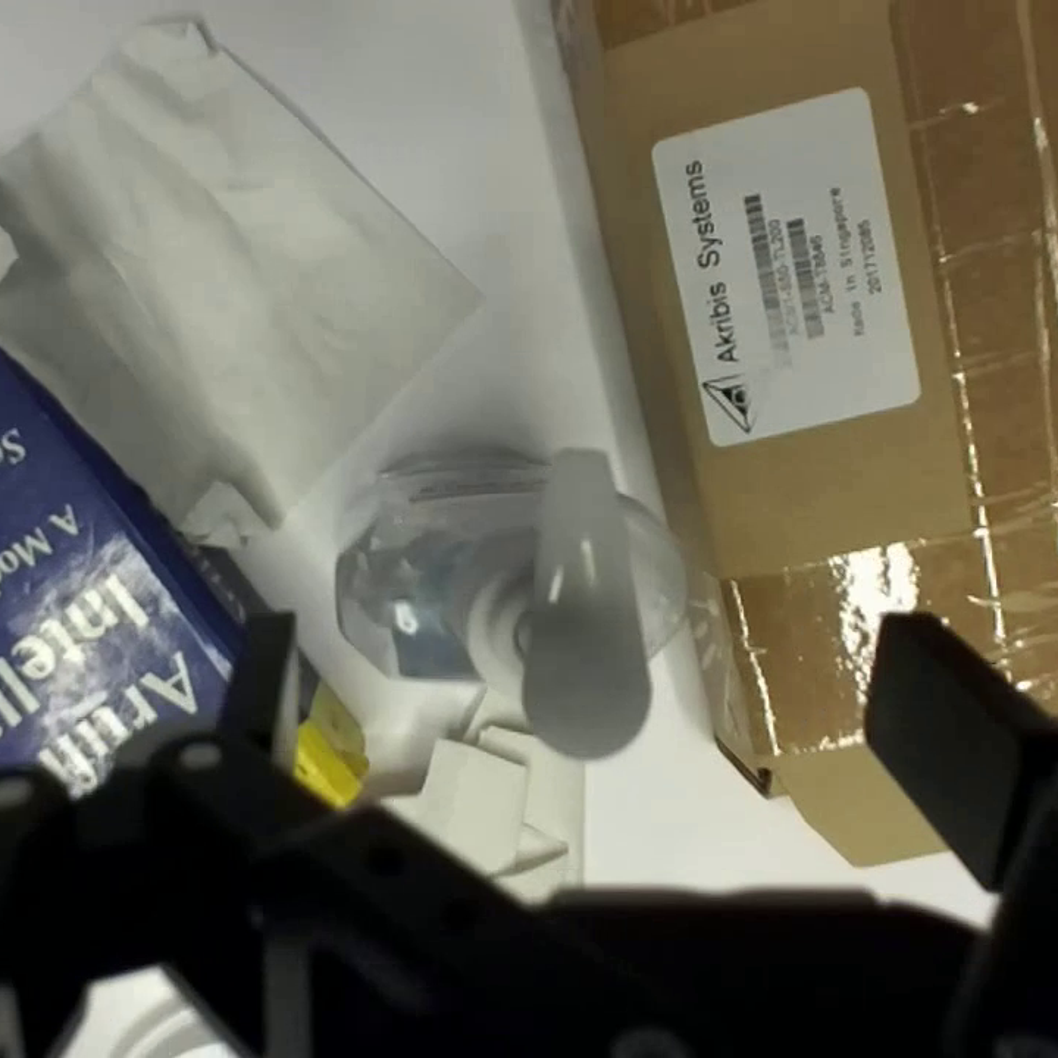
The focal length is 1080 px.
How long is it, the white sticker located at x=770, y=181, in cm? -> About 8cm.
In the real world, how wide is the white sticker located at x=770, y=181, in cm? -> 5cm wide.
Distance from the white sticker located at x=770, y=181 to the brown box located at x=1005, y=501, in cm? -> Straight line: 10cm.
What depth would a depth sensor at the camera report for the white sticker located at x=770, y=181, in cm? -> 26cm or so.
